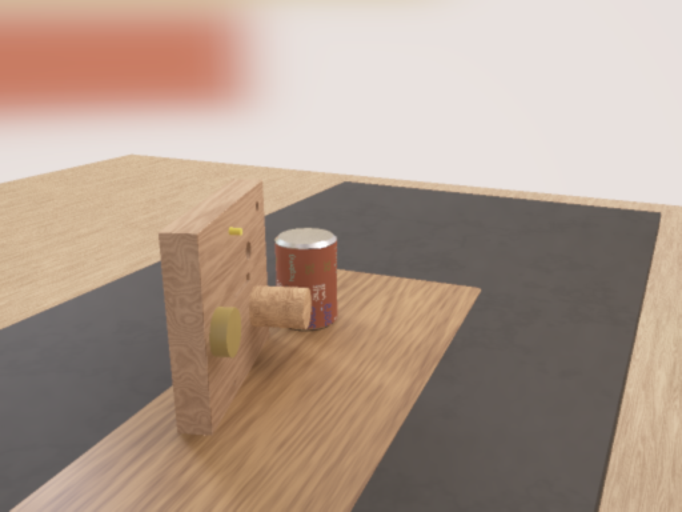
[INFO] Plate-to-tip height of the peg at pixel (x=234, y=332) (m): 0.016 meters
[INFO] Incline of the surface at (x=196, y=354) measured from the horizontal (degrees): 90 degrees
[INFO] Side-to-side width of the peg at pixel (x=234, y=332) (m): 0.045 meters
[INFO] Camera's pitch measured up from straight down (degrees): 72 degrees
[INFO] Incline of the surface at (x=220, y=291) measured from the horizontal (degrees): 90 degrees
